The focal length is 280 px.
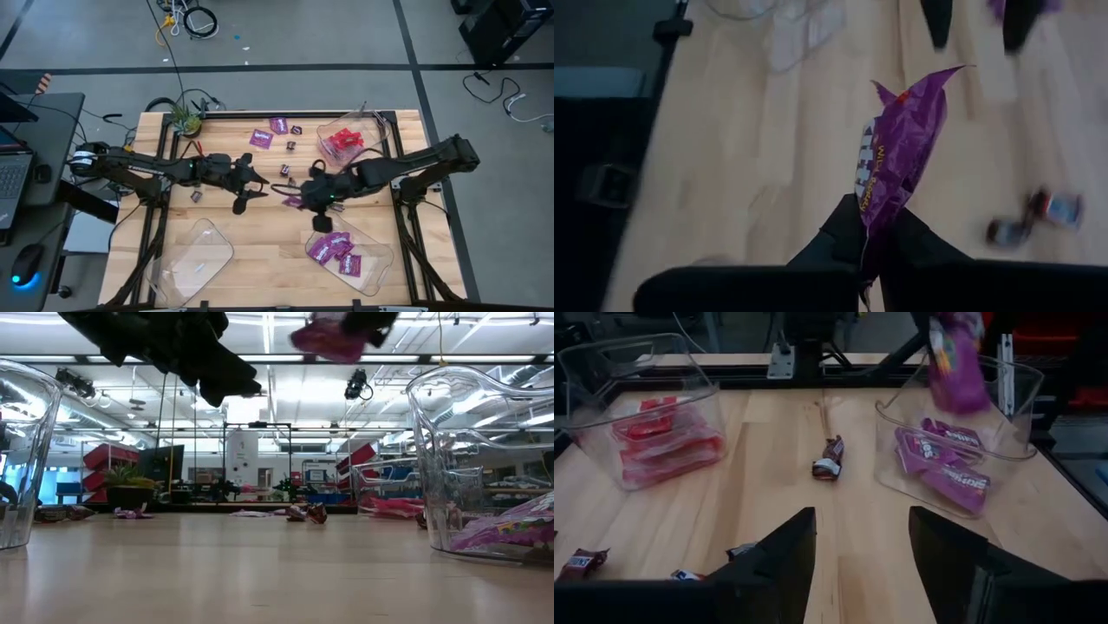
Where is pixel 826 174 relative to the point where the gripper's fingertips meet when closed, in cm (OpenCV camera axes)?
(-1.9, 0.1, 21.9)

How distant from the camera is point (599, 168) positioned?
0.984ft

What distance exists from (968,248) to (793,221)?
0.185m

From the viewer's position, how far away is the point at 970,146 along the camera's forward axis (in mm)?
325

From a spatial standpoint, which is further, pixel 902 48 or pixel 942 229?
pixel 902 48

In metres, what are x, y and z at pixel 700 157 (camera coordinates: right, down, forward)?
(-0.166, 0.001, 0.350)

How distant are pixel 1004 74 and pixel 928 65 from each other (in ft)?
0.311

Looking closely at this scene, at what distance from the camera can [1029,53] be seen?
36.2 centimetres

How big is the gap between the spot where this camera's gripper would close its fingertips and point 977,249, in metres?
0.235

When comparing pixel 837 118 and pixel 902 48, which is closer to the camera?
pixel 837 118

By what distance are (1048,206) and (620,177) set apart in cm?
46.4

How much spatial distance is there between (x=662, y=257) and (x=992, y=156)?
387 mm

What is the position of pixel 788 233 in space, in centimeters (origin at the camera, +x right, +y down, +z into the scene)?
(-5.0, 8.3, 30.8)

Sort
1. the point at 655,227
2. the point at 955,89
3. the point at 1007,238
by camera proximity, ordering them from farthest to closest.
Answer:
the point at 955,89 → the point at 655,227 → the point at 1007,238

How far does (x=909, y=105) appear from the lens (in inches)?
3.22

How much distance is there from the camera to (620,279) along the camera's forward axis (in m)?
0.306

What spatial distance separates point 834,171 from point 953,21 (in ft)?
0.891

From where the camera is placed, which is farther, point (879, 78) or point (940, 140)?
point (879, 78)

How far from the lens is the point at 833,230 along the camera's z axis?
75 mm

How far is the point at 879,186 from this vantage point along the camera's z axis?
0.080 m

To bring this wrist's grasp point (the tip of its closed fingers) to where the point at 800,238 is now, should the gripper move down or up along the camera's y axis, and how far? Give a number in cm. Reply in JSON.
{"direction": "down", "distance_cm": 6.8}

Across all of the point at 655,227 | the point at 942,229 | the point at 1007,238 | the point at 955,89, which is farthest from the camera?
the point at 955,89

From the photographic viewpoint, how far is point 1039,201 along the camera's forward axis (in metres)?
0.286

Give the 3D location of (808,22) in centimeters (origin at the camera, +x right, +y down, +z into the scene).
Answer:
(-3.6, -19.7, 41.2)

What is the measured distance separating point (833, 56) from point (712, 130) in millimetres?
190

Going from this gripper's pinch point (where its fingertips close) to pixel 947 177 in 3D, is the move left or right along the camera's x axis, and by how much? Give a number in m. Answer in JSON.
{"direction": "right", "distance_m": 0.117}

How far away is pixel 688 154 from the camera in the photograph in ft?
1.161
